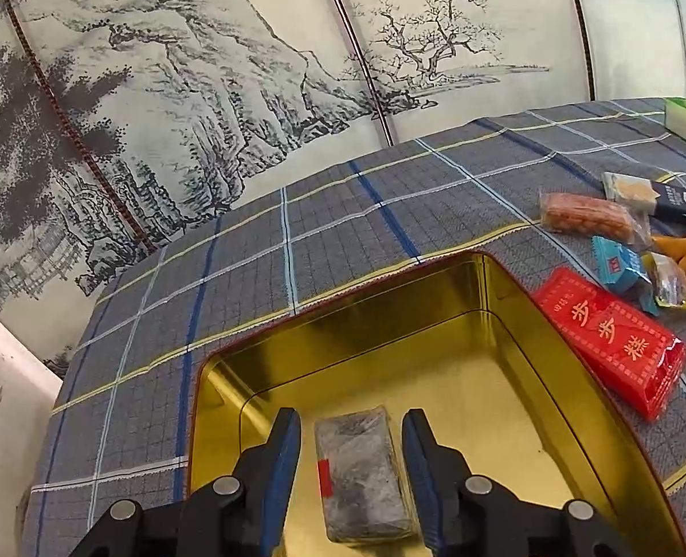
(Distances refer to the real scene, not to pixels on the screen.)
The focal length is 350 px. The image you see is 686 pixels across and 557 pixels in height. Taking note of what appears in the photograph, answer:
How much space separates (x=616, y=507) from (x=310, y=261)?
0.979 ft

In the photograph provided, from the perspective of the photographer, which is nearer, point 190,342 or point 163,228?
point 190,342

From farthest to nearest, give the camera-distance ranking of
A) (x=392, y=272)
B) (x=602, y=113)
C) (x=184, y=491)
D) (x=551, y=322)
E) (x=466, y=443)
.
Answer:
(x=602, y=113) > (x=392, y=272) > (x=184, y=491) > (x=466, y=443) > (x=551, y=322)

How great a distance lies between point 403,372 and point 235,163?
0.524 metres

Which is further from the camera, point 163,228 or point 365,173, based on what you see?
point 163,228

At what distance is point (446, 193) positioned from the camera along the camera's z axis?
34.2cm

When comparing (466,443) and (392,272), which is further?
(392,272)

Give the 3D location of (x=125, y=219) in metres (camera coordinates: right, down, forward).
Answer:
(-0.412, -0.127, 0.575)

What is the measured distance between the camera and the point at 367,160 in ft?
1.599

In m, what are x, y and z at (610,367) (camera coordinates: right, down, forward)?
(0.139, 0.040, 0.139)

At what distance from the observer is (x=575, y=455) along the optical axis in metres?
0.123

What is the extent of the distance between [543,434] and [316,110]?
588 millimetres

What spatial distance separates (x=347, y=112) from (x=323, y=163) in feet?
0.351

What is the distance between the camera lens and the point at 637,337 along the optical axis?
0.473 ft

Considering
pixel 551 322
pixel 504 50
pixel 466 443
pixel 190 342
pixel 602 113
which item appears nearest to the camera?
pixel 551 322

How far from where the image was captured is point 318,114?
0.578 metres

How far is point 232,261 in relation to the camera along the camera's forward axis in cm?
38.6

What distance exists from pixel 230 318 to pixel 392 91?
50.4 centimetres

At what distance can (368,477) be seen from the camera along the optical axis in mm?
130

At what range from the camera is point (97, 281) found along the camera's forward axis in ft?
2.027

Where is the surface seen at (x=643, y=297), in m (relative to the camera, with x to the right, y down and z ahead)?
(0.190, 0.004, 0.163)

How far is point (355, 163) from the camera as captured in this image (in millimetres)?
490

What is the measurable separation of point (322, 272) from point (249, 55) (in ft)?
1.436
